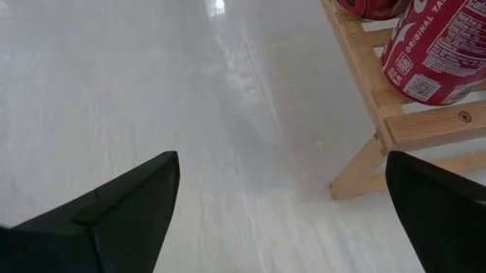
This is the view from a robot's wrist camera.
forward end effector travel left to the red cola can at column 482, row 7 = 2.3 in
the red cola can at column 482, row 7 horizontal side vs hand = right
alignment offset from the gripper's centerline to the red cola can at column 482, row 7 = right 3.7 in; up 2.1 in
